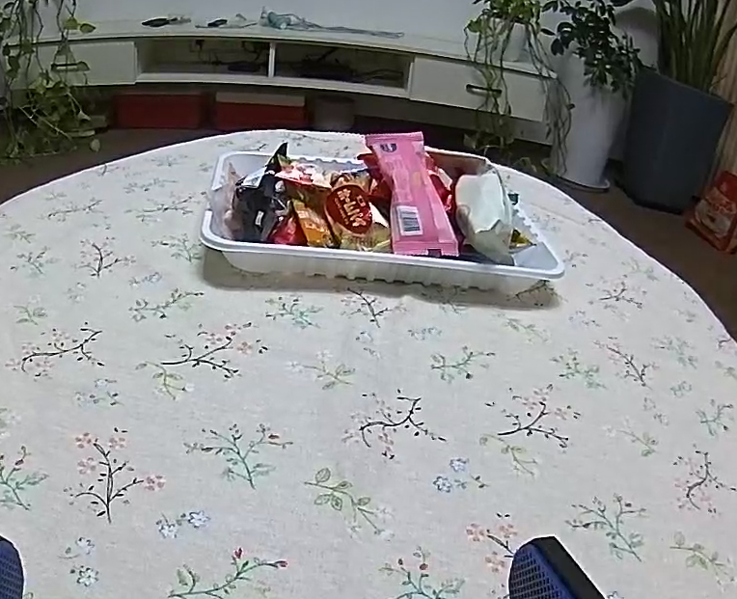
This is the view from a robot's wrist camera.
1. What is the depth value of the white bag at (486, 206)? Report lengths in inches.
About 16.7 inches.
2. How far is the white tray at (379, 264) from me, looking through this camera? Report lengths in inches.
About 16.8 inches.
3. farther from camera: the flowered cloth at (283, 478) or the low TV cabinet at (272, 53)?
The low TV cabinet.
